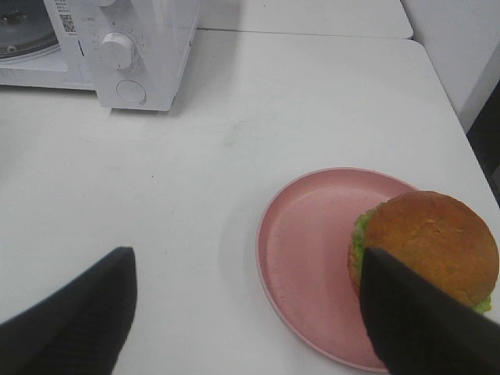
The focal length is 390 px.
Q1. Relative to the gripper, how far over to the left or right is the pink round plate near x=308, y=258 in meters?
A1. right 0.063

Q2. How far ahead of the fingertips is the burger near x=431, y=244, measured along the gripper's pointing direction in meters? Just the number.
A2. 0.135

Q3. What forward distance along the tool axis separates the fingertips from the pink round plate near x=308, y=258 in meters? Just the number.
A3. 0.230

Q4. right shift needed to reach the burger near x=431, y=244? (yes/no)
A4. Yes

